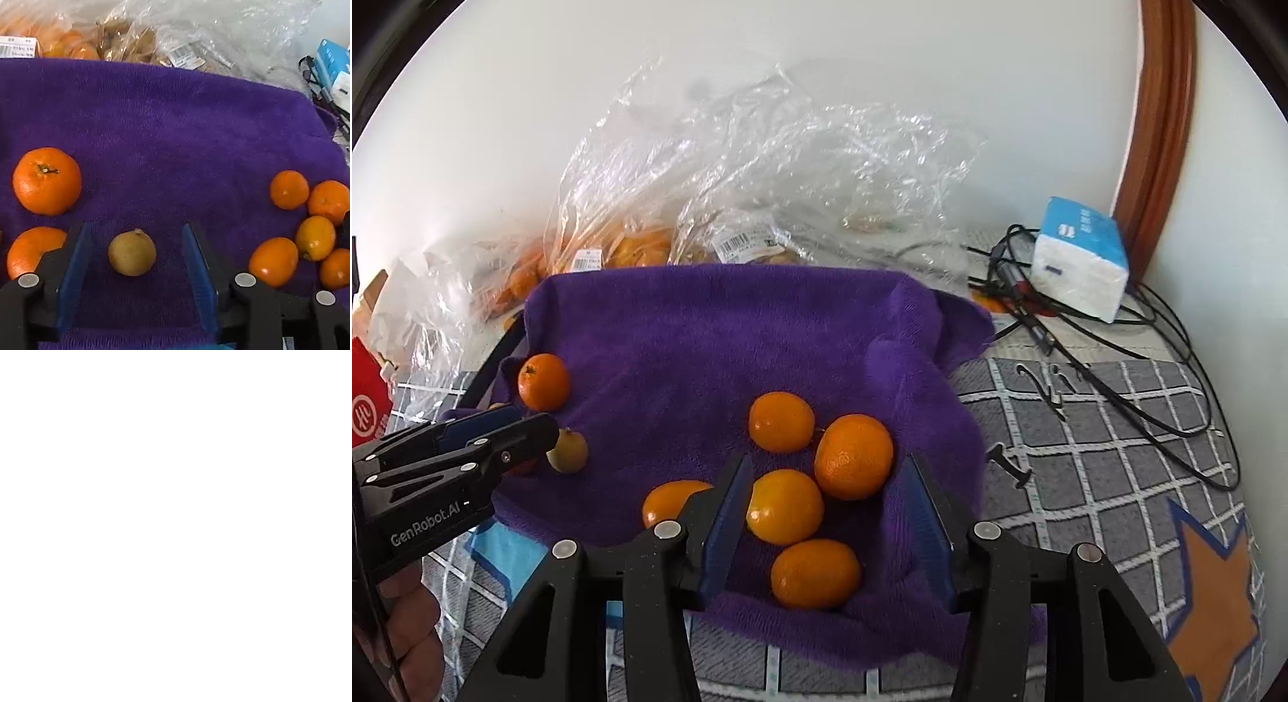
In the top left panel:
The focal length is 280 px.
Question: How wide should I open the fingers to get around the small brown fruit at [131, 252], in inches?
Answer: 1.0 inches, roughly.

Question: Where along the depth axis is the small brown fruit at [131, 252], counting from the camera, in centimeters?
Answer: 14.2 centimeters from the camera.

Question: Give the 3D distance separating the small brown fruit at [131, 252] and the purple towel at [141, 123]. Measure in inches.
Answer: roughly 4.8 inches

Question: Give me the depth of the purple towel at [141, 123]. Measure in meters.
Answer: It's about 0.233 meters away.

